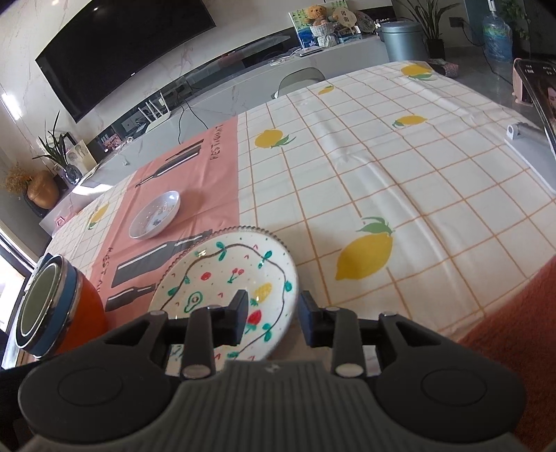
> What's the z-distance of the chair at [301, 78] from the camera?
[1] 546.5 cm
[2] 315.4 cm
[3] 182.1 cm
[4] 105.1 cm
[4] 105.1 cm
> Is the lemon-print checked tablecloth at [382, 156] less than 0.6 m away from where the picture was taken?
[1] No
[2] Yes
[2] Yes
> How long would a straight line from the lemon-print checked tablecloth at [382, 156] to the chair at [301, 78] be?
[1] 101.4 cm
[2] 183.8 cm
[1] 101.4 cm
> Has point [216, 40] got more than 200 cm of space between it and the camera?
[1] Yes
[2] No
[2] No
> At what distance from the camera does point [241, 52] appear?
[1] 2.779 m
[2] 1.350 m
[2] 1.350 m
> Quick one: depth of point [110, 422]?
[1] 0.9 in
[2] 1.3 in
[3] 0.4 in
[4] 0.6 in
[2] 1.3 in
